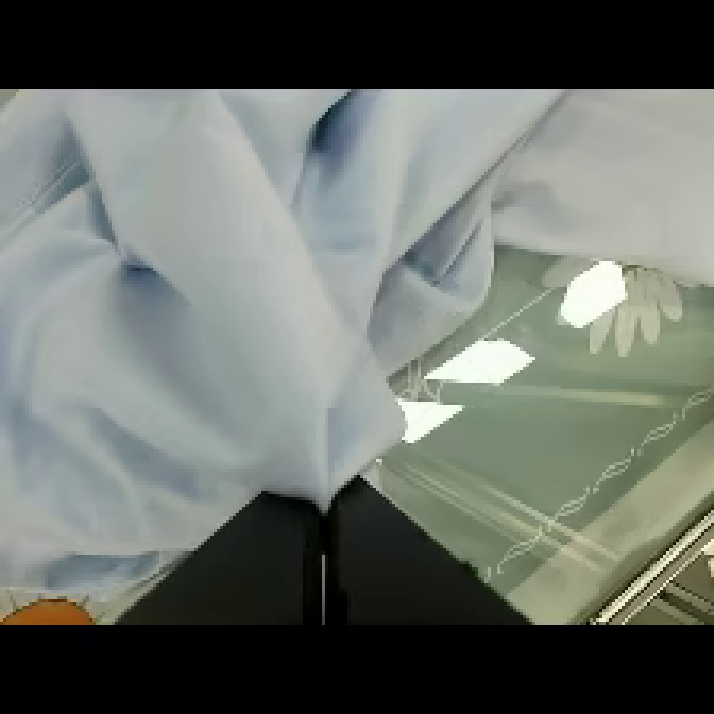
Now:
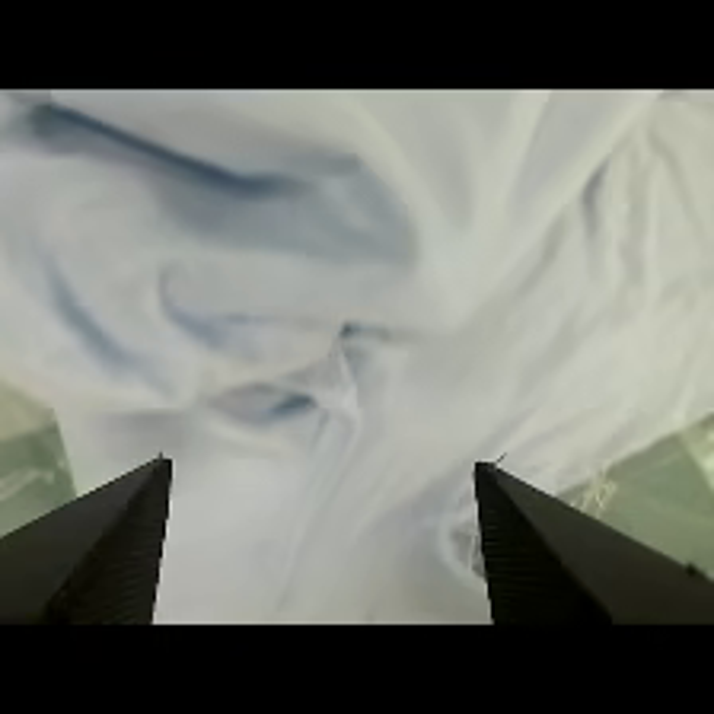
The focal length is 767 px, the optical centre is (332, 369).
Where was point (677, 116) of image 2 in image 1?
out of view
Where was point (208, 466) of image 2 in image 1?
out of view
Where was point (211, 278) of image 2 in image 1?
out of view
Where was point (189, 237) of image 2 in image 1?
out of view
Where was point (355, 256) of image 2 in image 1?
out of view
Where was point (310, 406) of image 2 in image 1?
out of view
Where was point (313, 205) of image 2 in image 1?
out of view
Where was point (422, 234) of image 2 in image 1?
out of view
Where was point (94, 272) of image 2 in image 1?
out of view
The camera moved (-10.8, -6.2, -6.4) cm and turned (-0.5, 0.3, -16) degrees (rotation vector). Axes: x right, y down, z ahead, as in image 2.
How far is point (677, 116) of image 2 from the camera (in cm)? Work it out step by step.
In image 1: out of view, so can't triangulate
Estimated depth ≈ 31.6 cm
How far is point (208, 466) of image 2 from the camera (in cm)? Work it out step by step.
In image 1: out of view, so can't triangulate
Estimated depth ≈ 28.4 cm
